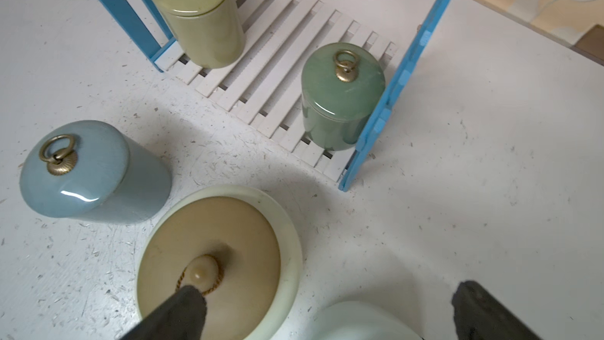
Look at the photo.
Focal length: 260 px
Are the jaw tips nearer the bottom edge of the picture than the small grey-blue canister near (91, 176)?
yes
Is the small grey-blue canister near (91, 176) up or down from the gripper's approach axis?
down
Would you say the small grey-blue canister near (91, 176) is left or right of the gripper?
left
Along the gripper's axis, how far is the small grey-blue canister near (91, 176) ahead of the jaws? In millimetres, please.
~116 millimetres
